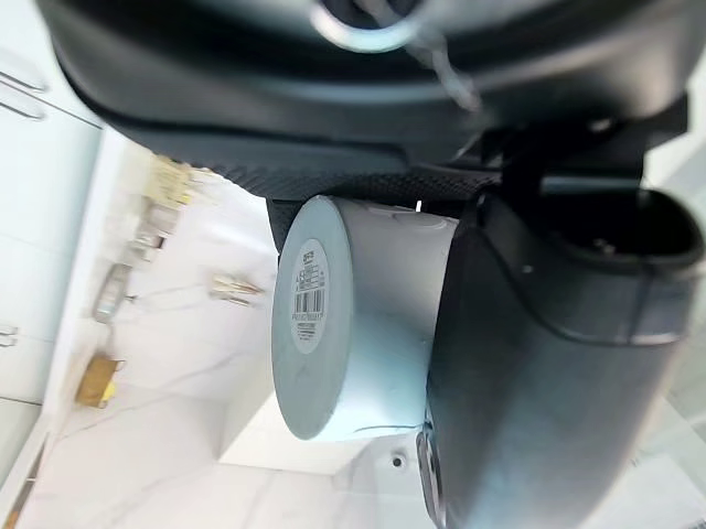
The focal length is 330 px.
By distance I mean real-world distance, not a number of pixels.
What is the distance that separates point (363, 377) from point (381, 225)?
0.04 meters

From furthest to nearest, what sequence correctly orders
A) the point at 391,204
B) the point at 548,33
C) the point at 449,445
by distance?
the point at 391,204, the point at 449,445, the point at 548,33

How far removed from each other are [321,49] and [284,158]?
0.02m

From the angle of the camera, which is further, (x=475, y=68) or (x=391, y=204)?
(x=391, y=204)

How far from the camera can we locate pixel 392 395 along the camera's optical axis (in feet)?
0.23

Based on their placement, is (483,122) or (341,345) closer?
(483,122)

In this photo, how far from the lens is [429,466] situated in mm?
71

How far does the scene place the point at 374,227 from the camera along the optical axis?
0.256ft

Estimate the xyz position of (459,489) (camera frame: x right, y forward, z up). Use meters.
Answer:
(0.018, 0.062, -0.040)

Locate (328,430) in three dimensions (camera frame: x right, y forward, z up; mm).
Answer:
(-8, 72, -33)

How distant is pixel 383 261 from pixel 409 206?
0.097 feet

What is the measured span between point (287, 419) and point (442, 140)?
0.08 metres

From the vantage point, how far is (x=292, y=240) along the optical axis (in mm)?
98

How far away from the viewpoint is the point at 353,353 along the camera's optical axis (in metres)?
0.07

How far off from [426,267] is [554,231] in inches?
1.32

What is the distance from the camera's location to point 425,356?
0.07m

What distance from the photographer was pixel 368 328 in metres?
0.07

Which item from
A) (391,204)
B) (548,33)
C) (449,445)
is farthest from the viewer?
(391,204)

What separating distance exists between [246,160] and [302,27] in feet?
0.08

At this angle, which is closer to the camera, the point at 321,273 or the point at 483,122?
the point at 483,122

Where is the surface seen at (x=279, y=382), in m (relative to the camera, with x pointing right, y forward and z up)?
(-0.025, 0.096, -0.030)

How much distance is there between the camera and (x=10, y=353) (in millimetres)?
886

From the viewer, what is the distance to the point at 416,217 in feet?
0.28
